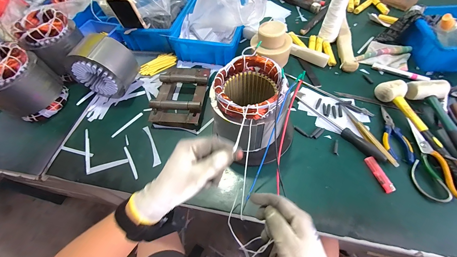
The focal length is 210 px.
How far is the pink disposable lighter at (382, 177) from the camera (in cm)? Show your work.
Edge pixels: (368, 157), (391, 192)
Actual size parallel to the image plane ≈ 9.2 cm
Size in the image = √((391 − 368)² + (192 − 157)²) = 42 px
Distance from the camera = focal length × actual size / size in the image = 210 × 9.2 / 42 = 46.0 cm
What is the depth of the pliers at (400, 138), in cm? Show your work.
Edge pixels: (381, 113), (415, 158)
Actual size parallel to the image plane ≈ 13.5 cm
Size in the image = √((415 − 381)² + (158 − 113)²) = 56 px
Distance from the camera = focal length × actual size / size in the image = 210 × 13.5 / 56 = 50.6 cm
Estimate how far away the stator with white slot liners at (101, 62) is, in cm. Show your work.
Edge pixels: (74, 46), (130, 84)
Actual size parallel to the image plane ≈ 18.6 cm
Size in the image = √((130 − 74)² + (84 − 46)²) = 68 px
Distance from the camera = focal length × actual size / size in the image = 210 × 18.6 / 68 = 57.4 cm
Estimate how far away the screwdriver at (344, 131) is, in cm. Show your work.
Edge pixels: (296, 98), (386, 160)
Actual size parallel to the image plane ≈ 26.9 cm
Size in the image = √((386 − 296)² + (160 − 98)²) = 109 px
Distance from the camera = focal length × actual size / size in the image = 210 × 26.9 / 109 = 51.8 cm
